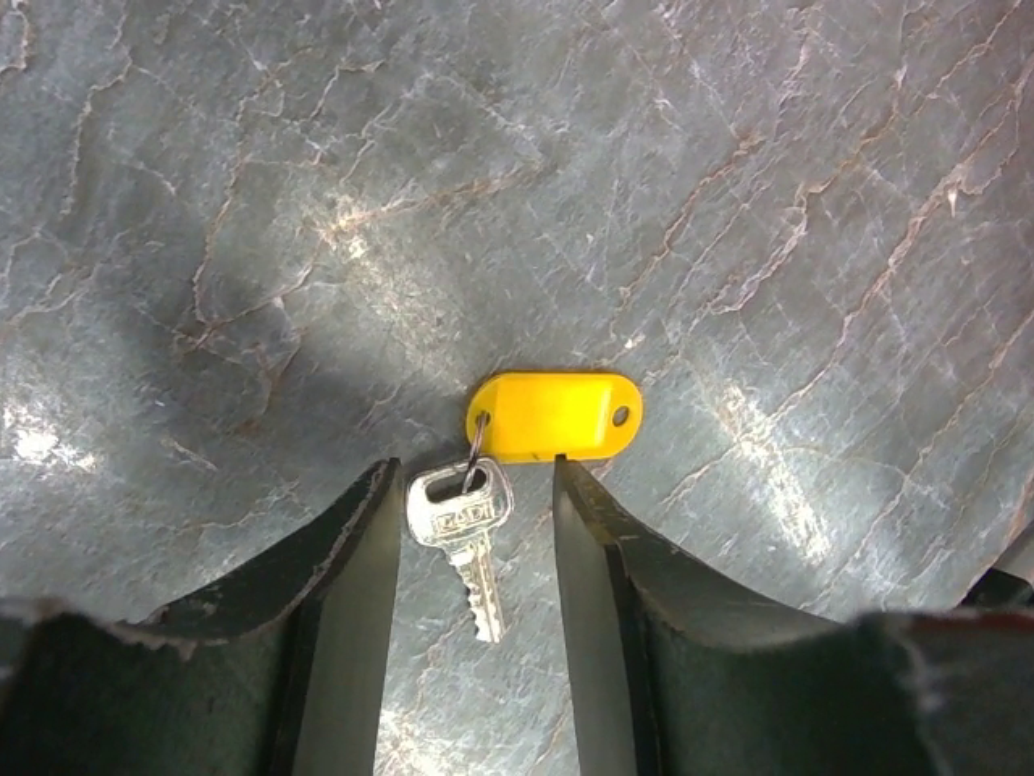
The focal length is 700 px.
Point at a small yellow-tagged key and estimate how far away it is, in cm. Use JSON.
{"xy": [553, 413], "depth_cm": 16.8}
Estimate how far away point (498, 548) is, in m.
0.17
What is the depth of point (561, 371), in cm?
17.0
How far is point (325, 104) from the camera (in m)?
0.13
